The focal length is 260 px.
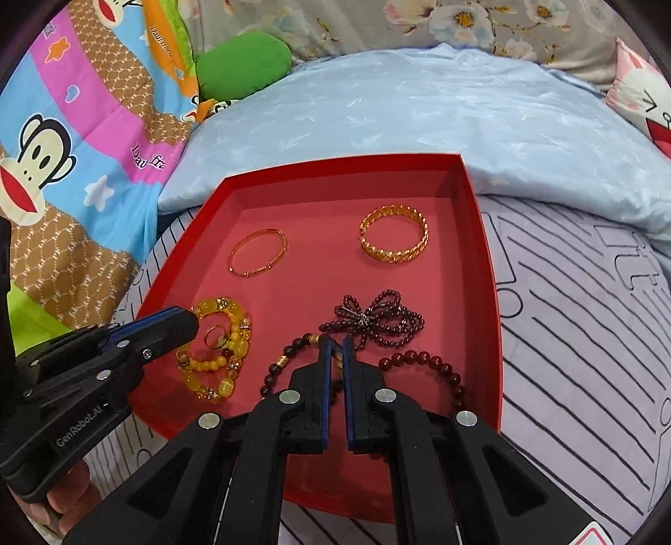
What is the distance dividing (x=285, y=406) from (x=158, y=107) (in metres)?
0.705

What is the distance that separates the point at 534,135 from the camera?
0.208m

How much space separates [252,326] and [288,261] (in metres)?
0.063

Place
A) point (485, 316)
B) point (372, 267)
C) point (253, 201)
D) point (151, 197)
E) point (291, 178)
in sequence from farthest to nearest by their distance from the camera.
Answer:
point (151, 197) > point (253, 201) > point (291, 178) > point (372, 267) > point (485, 316)

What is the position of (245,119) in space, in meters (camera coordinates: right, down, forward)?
(-0.185, -0.331, 0.429)

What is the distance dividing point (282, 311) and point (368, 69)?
26.51 inches

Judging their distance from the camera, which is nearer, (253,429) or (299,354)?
(253,429)

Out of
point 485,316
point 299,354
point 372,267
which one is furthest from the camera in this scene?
point 372,267

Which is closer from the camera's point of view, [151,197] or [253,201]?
[253,201]

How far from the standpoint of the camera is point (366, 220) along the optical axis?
21.8 centimetres

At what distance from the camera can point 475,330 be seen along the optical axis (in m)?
0.132

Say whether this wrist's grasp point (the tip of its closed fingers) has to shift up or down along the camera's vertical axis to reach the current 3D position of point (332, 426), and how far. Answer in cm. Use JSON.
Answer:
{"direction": "down", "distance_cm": 4.7}

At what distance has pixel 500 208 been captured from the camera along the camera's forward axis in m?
0.195

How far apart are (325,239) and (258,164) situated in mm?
139

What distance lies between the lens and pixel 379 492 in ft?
0.341

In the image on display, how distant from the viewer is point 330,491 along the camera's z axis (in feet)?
0.362

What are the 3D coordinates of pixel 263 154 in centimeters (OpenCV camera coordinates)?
(-9.1, -15.9, 28.7)

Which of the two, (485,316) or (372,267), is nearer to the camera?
(485,316)

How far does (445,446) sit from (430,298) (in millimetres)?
115

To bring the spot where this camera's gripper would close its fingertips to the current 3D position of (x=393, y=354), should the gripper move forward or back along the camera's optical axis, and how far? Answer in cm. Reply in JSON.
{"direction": "forward", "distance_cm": 2.2}

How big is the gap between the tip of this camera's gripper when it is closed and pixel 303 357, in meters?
0.044

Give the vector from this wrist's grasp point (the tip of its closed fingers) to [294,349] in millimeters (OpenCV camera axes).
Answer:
(-29, 8, 36)

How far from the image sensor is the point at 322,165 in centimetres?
22.0

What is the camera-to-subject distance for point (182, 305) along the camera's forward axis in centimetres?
20.8

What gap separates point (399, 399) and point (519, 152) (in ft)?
0.856

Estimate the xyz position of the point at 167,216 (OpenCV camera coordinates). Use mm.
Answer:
(-275, -107, 349)

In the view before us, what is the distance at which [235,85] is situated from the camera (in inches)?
23.44
